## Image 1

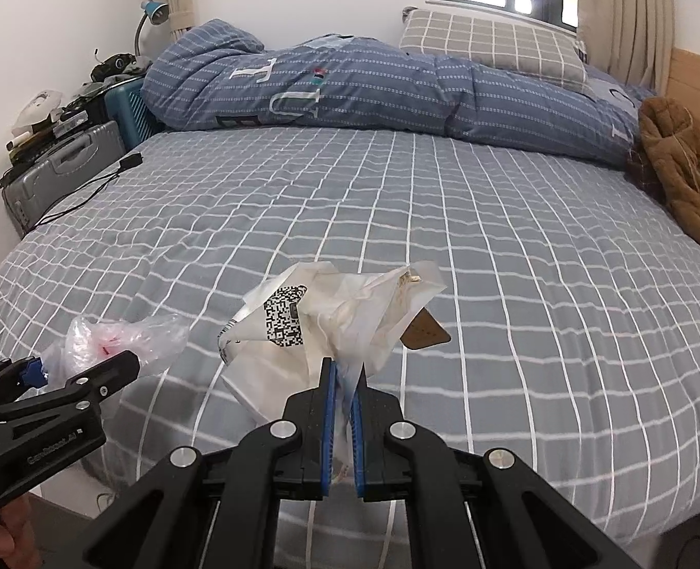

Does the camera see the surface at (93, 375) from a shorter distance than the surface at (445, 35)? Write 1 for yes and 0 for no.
1

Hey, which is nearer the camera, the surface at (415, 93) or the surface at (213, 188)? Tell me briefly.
Should be the surface at (213, 188).

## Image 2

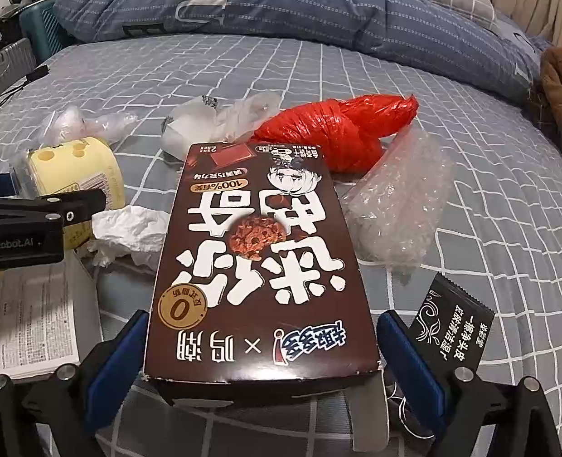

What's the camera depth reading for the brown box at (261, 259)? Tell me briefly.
Looks like 12.1 centimeters.

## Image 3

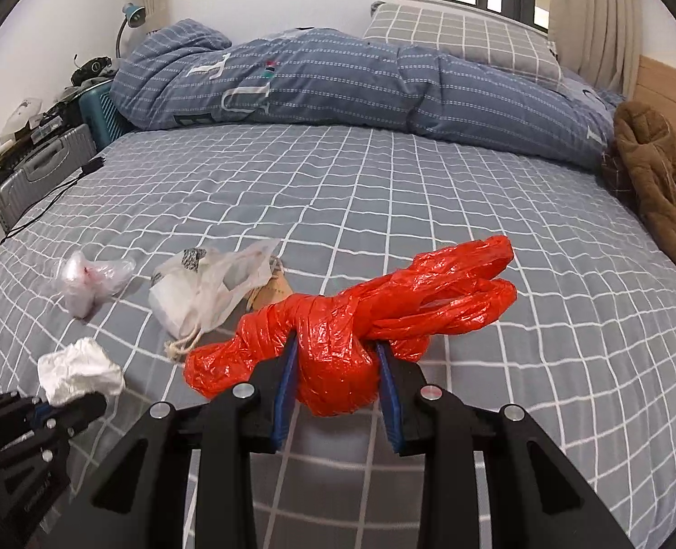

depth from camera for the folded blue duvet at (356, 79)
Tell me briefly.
About 50.0 centimeters.

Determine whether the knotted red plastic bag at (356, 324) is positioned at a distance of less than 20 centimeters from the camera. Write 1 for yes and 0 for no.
1

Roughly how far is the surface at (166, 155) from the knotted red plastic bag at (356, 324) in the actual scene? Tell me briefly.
Best guess: 66.0 centimeters.

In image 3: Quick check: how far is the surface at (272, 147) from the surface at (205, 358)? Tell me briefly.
Best guess: 49.5 centimeters.

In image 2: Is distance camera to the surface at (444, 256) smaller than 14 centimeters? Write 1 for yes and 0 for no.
0

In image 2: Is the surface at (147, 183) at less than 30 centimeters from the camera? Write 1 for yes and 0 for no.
1

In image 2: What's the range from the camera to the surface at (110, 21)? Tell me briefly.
Close to 57.1 centimeters.

